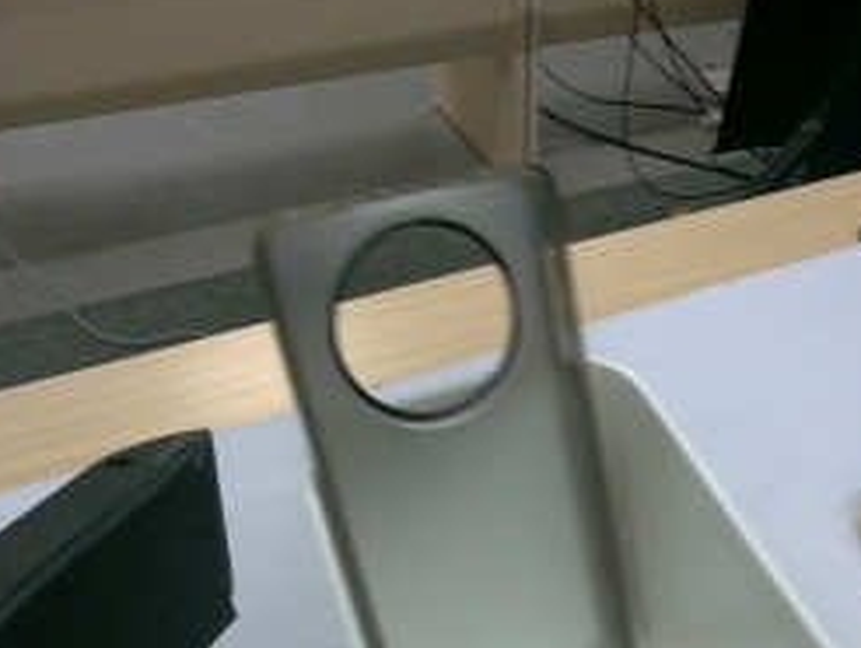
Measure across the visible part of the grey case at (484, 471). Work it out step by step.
Actual size: about 8.0 cm
Edge pixels: (326, 504), (597, 449)
Size in pixels = sqrt((597 - 326)^2 + (504 - 449)^2) = 277 px
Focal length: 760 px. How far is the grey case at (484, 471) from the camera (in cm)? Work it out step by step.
Distance from the camera = focal length * actual size / size in pixels = 760 * 8.0 / 277 = 21.9 cm
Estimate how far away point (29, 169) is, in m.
1.94
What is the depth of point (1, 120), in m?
1.32
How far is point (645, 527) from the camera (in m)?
0.22
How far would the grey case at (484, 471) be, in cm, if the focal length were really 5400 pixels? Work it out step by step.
Distance from the camera = focal length * actual size / size in pixels = 5400 * 8.0 / 277 = 156.0 cm
